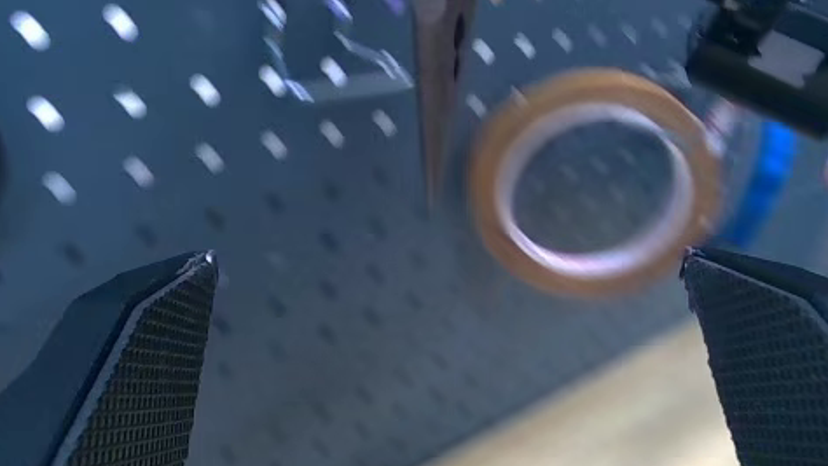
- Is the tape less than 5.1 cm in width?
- no
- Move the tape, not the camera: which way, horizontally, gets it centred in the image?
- left
